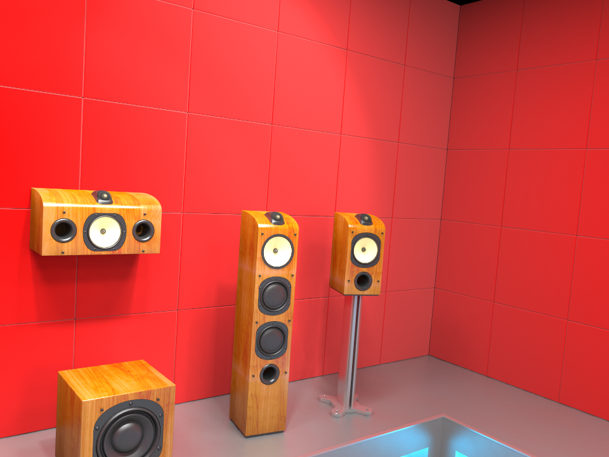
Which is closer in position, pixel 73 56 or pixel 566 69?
pixel 73 56

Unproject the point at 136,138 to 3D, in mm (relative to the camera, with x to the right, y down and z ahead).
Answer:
(-793, -423, 2659)

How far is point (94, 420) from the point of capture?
2058 mm

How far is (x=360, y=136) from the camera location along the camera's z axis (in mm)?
3499

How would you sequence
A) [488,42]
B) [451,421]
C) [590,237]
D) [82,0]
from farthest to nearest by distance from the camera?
[488,42] → [590,237] → [451,421] → [82,0]

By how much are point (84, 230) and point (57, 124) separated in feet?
1.64

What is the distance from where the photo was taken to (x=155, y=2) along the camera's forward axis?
2645mm

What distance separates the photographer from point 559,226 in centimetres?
333

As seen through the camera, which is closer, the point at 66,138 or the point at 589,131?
the point at 66,138

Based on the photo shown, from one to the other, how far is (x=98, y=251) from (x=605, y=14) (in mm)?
2953

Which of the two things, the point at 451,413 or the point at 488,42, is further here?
the point at 488,42

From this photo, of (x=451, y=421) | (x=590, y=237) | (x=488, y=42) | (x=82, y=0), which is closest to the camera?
(x=82, y=0)

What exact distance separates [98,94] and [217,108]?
1.97ft

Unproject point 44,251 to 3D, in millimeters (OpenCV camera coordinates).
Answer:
(-1037, 92, 2253)

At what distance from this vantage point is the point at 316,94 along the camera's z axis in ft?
10.7

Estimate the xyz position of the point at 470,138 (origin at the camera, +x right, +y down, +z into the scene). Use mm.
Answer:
(1137, -615, 3848)

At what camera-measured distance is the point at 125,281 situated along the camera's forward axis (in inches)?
106

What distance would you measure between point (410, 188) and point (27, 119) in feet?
7.81

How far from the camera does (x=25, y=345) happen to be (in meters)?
2.47

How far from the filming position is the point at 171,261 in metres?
2.83

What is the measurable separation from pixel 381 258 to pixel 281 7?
1.46m

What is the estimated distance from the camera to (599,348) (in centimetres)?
314

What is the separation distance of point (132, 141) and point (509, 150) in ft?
7.65
